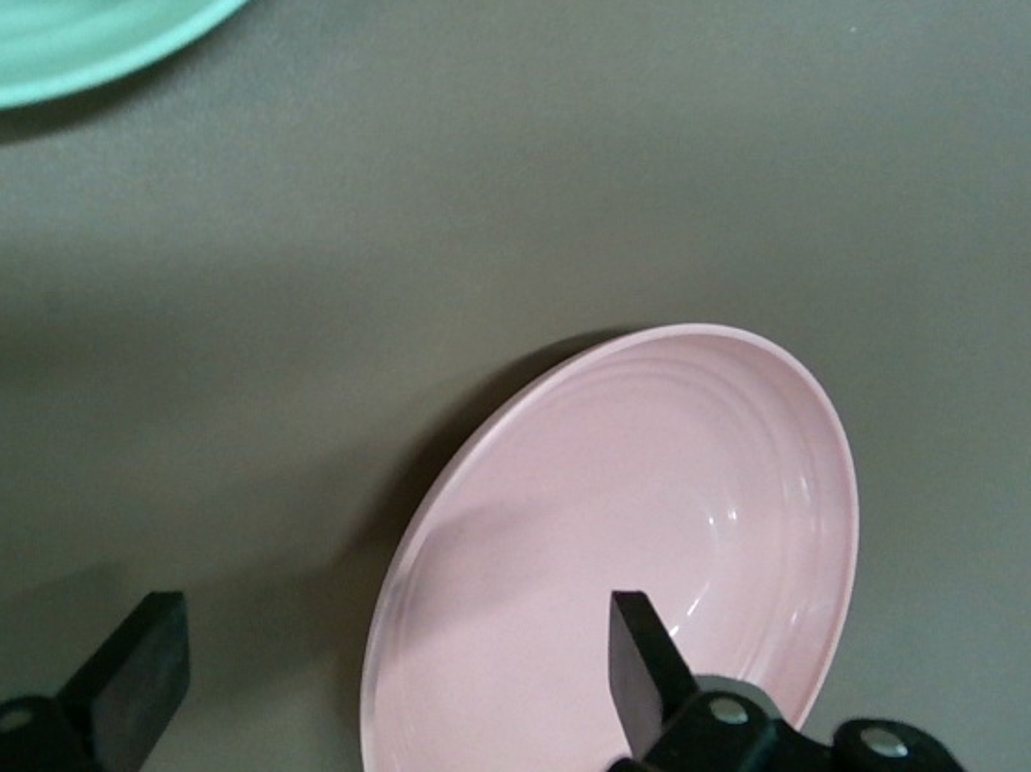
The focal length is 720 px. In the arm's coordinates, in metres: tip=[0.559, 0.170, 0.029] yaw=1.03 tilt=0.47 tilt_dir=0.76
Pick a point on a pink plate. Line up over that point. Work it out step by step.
Pink plate: pixel (675, 468)
Spot straight below the gripper: (347, 537)
Offset right in the image ≈ 0.117 m
Offset up in the image ≈ -0.002 m
Image right, in the arm's axes = (cos(yaw), sin(yaw)) = (cos(1.03), sin(1.03)) = (0.515, 0.857)
Image up, in the arm's axes = (-sin(yaw), cos(yaw)) = (-0.857, 0.515)
Move = offset right · image right + offset up · image up = 0.117 · (0.515, 0.857) + (-0.002) · (-0.857, 0.515) = (0.062, 0.099) m
Goal = tip + move = (0.559, 0.170) + (0.062, 0.099) = (0.621, 0.269) m
Distance to move = √(0.062² + 0.099²) = 0.117 m
Lined up before the move (within 0.02 m)? 0.117 ≥ 0.02, so no
